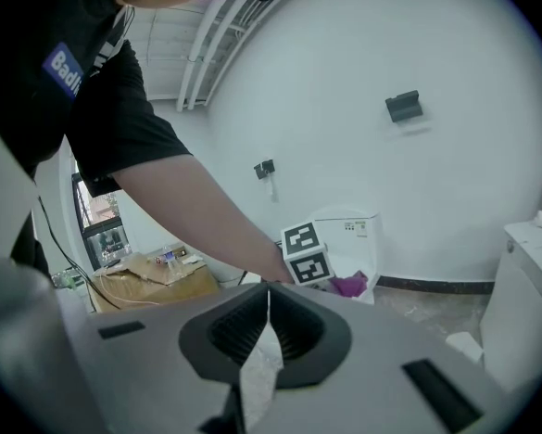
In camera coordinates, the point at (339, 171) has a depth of 82.6 cm.
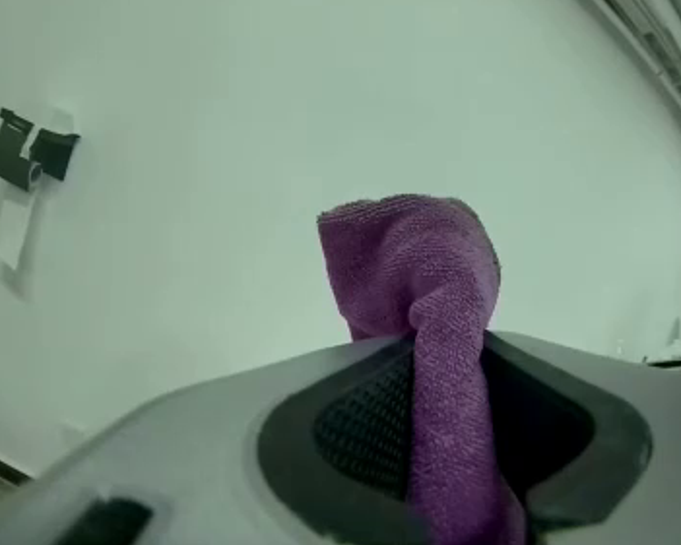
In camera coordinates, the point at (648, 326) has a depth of 128.2 cm.
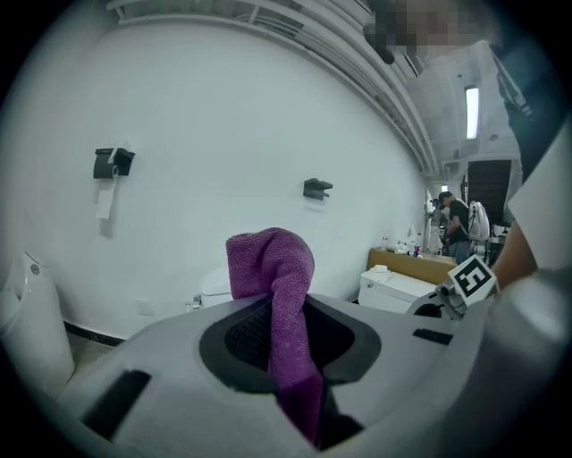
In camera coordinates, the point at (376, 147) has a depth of 128.2 cm.
